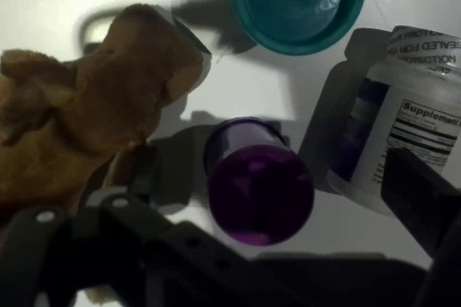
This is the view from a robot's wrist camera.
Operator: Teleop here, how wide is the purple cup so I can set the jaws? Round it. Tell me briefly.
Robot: About 4 cm.
